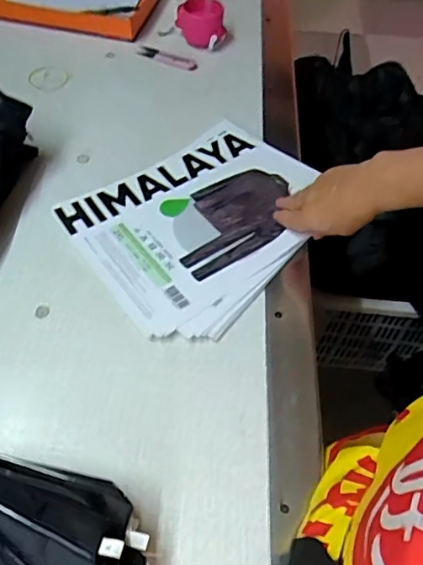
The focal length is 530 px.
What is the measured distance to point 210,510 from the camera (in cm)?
44.2

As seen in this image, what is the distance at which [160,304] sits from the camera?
1.828ft

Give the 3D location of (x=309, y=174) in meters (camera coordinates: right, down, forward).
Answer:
(0.122, -0.134, 0.680)

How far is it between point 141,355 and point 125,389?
3.8cm

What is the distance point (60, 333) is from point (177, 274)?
5.54 inches

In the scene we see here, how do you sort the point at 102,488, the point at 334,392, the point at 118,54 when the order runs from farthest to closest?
1. the point at 334,392
2. the point at 118,54
3. the point at 102,488

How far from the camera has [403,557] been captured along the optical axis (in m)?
0.231

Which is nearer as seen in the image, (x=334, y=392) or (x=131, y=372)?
(x=131, y=372)

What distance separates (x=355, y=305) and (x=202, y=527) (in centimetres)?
76.3

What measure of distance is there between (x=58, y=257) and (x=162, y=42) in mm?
496

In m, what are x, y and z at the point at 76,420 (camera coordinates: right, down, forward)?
(-0.127, 0.129, 0.481)

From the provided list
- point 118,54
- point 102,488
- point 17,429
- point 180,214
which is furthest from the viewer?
point 118,54

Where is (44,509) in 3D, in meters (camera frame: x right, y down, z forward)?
(-0.119, 0.163, 0.364)

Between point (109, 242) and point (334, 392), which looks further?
point (334, 392)

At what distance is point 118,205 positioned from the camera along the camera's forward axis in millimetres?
634

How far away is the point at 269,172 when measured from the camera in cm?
69.1

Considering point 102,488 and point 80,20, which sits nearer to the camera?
point 102,488

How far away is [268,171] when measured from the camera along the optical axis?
69.3 centimetres

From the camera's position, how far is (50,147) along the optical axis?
2.323ft

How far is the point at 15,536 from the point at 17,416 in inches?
6.00

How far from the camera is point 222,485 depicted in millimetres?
454

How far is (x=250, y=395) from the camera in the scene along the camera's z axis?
50.4 centimetres

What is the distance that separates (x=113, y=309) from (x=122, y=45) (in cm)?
48.6
